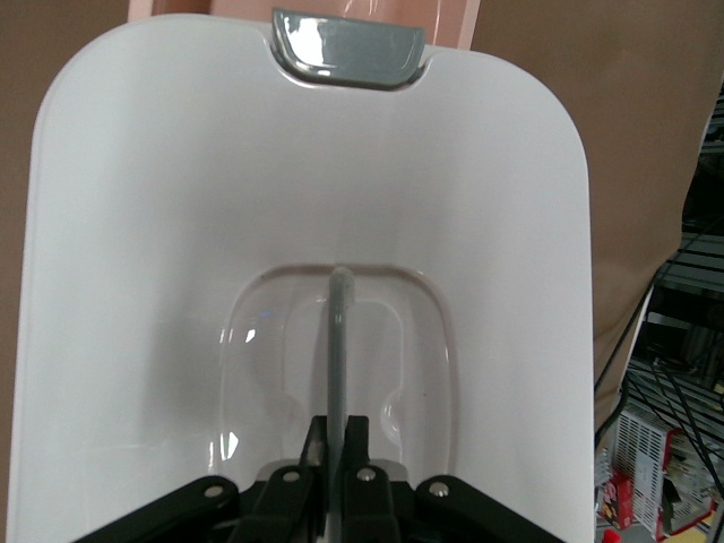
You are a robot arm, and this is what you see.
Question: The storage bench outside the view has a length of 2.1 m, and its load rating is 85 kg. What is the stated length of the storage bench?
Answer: The stated length of the storage bench is 2.1 m.

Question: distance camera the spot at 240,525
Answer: Somewhere near 90 millimetres.

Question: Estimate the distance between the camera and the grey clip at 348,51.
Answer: Its depth is about 169 millimetres.

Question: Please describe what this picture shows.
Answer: The picture shows a black gripper in front of a large white plastic lid-like panel with rounded corners, a grey clip at its top edge and a clear recessed area lower down.

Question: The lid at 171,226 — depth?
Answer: Looks like 170 millimetres.

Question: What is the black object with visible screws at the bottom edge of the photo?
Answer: It appears to be the gripper from which the photo was taken.

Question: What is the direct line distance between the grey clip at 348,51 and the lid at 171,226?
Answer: Roughly 97 millimetres.

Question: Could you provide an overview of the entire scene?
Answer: A smooth white panel with rounded corners fills most of the view, with a glossy grey clip at its top and part of a pink object visible behind it. A black gripper reaches in from the bottom edge, in front of a transparent recessed section of the panel. The surroundings include a brown surface and, to the right, dark wire racks, cables and some red and white items.

